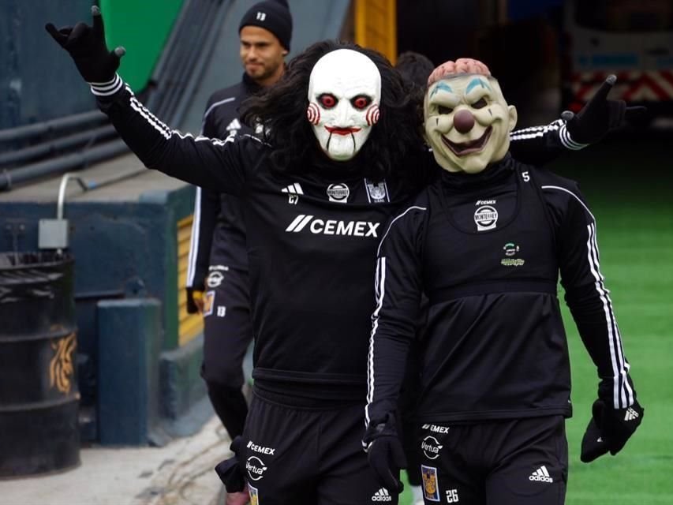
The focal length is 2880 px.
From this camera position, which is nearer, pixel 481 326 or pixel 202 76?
pixel 481 326

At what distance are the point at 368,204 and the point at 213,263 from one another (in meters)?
4.07

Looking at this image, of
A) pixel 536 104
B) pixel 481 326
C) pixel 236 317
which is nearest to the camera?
pixel 481 326

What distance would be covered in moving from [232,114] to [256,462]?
13.2 feet

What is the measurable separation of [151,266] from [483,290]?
6639mm

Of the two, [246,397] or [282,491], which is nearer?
[282,491]

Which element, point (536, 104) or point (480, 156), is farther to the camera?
point (536, 104)

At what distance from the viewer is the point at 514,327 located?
795cm

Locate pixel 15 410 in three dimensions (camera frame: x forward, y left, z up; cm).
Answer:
(1301, 145, -72)

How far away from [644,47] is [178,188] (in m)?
26.2

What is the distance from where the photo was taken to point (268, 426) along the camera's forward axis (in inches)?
325

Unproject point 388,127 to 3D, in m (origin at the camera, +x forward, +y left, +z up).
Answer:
(8.48, -0.15, 0.37)

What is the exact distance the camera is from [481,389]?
311 inches

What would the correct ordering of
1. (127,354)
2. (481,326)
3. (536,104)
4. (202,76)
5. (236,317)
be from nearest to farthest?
(481,326) → (236,317) → (127,354) → (202,76) → (536,104)

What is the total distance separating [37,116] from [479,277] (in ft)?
32.2

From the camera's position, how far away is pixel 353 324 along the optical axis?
813 cm

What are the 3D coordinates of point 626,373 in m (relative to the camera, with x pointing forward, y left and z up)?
(8.19, -0.83, -0.35)

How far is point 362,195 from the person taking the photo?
8.30m

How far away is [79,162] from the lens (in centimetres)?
1730

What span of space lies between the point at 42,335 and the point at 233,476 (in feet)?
14.6

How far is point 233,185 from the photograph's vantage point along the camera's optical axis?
8547 mm

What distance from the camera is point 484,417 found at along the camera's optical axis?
7.87 m

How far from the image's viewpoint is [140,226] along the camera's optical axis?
14.4m
